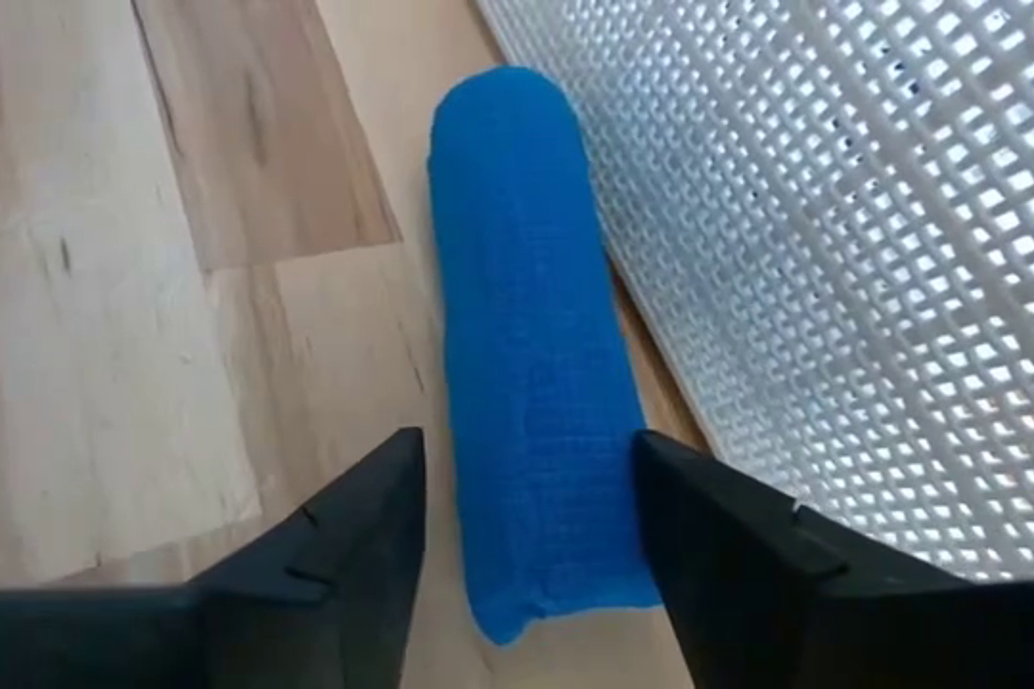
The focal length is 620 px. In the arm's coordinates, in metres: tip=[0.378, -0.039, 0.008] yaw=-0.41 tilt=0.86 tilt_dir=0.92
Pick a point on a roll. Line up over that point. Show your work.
Roll: pixel (529, 345)
Going straight down, the gripper lands at: (533, 453)
Error right in the picture ≈ -0.002 m
Error up in the picture ≈ 0.018 m
Picture right, in the arm's axes = (cos(yaw), sin(yaw)) = (cos(-0.41), sin(-0.41)) = (0.917, -0.399)
Picture up, in the arm's axes = (-sin(yaw), cos(yaw)) = (0.399, 0.917)
Move = error right · picture right + error up · picture up = -0.002 · (0.917, -0.399) + 0.018 · (0.399, 0.917) = (0.005, 0.017) m
Goal = tip + move = (0.378, -0.039) + (0.005, 0.017) = (0.383, -0.022) m
Length of the move = √(0.005² + 0.017²) = 0.018 m
Already lined up (within 0.02 m)? 0.018 < 0.02, so yes
